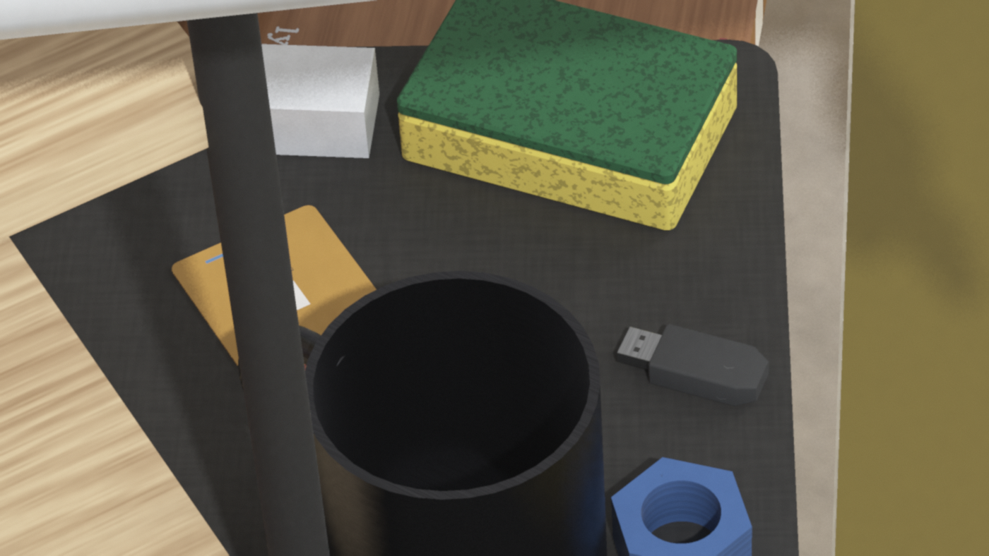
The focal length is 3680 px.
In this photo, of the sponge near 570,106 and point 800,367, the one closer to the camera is the sponge near 570,106.
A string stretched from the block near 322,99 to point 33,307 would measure 124 millimetres.
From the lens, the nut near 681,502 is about 1140 millimetres away.
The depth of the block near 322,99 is 1244 millimetres.
